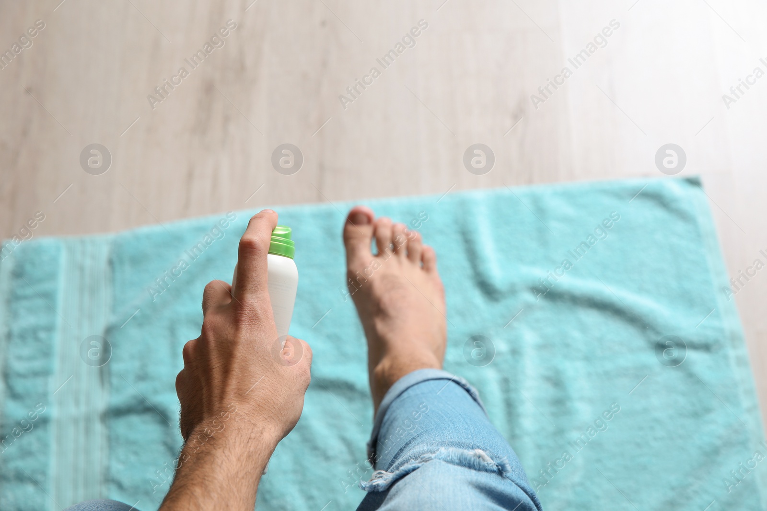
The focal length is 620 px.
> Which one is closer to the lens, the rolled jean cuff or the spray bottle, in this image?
spray bottle
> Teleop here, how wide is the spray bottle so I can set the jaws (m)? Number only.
0.053
